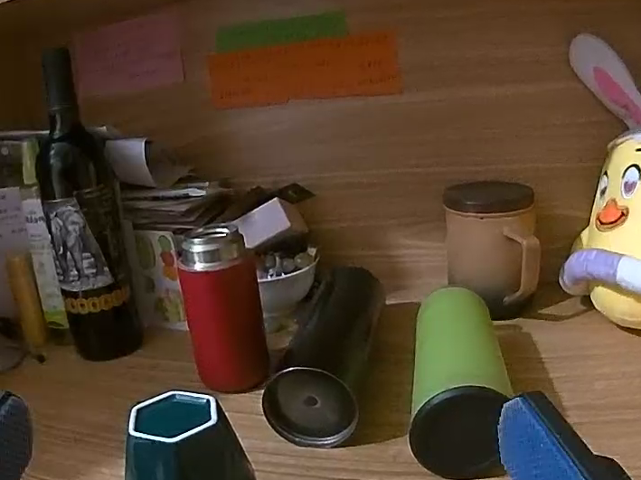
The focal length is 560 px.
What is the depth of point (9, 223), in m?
0.553
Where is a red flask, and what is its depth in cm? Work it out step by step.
Location: (215, 263)
Opposite edges: (210, 226), (234, 391)
Size in the image = √((234 - 210)² + (391 - 226)²) = 167 px
True size ≈ 13.3 cm
Distance from the camera = focal length × true size / size in the image = 560 × 13.3 / 167 = 44.6 cm
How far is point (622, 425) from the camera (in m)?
0.304
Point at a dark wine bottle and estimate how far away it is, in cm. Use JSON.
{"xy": [74, 177], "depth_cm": 47.8}
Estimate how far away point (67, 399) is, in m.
0.449
